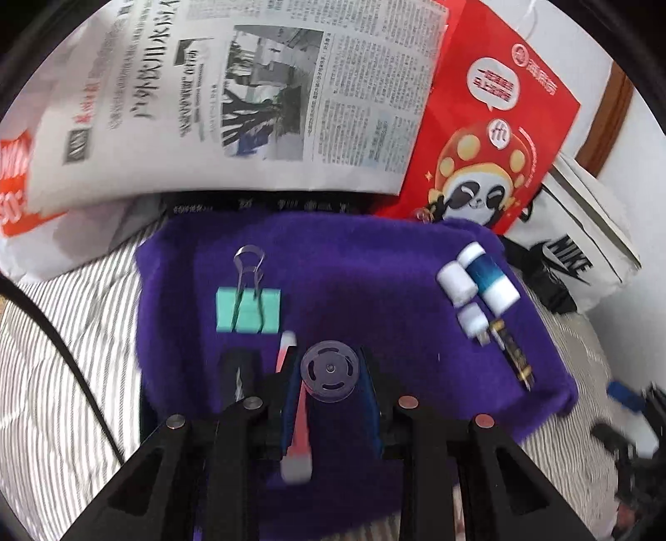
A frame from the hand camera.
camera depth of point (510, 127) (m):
0.18
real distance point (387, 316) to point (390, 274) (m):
0.04
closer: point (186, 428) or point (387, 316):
point (186, 428)
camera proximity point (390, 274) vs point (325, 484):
point (325, 484)
